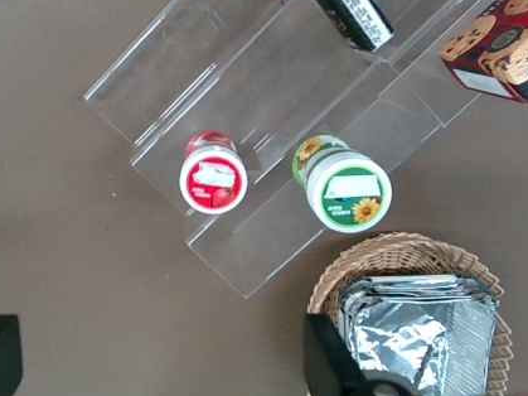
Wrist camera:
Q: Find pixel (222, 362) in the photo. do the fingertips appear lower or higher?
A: Higher
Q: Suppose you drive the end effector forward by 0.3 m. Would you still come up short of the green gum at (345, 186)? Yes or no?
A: No
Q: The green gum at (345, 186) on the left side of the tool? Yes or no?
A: No
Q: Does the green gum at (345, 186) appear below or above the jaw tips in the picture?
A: Above
